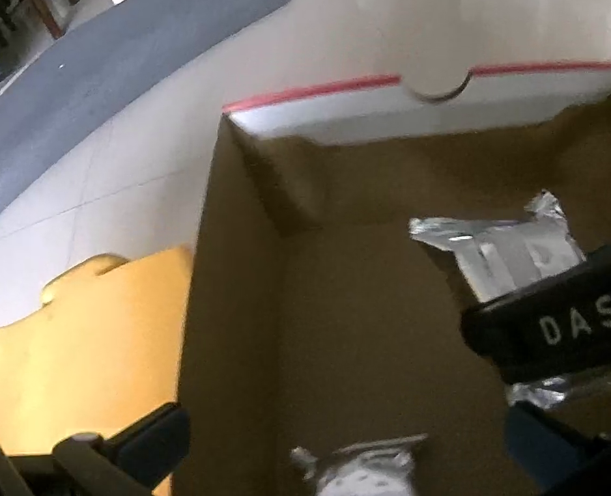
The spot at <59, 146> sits nine hundred seventeen millimetres from the camera.
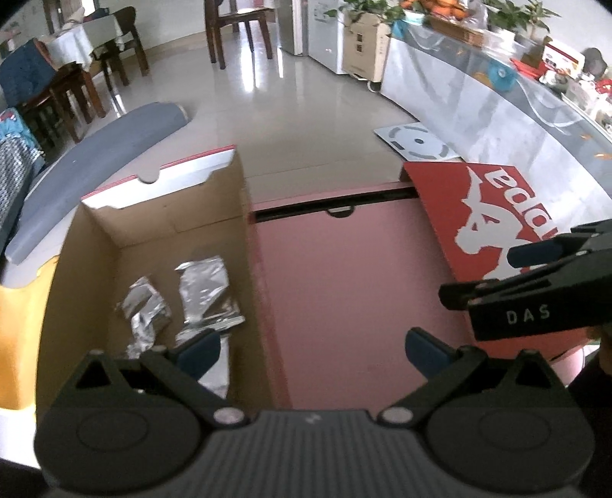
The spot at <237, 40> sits two thousand two hundred forty-three millimetres from the camera.
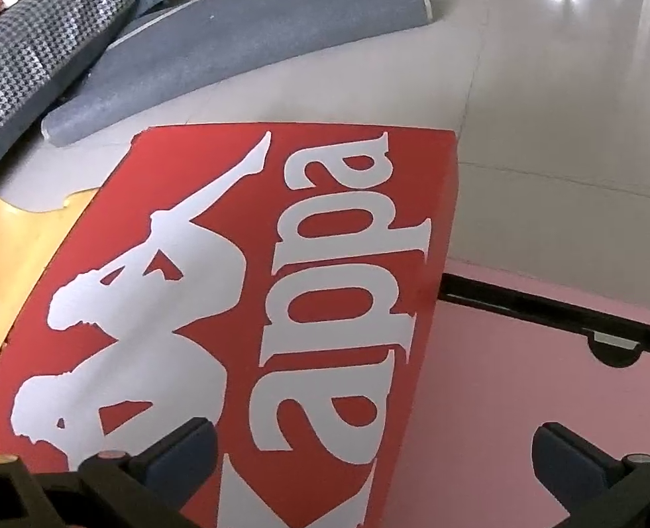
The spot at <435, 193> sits two hundred fifty-two millimetres from the camera.
